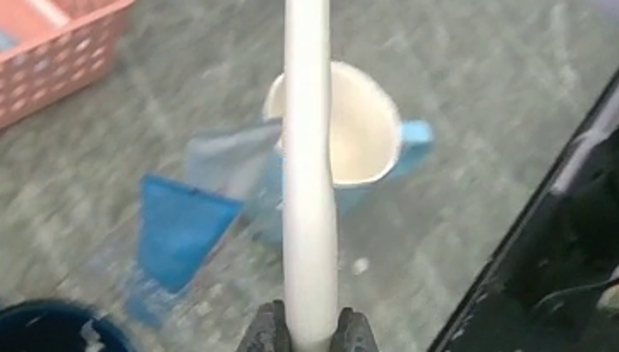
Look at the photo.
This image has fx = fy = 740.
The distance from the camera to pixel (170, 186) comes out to 13 inches.
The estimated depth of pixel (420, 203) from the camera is 22 inches.
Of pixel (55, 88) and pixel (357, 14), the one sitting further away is pixel (357, 14).
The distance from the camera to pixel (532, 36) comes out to 28 inches.
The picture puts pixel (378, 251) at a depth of 21 inches.
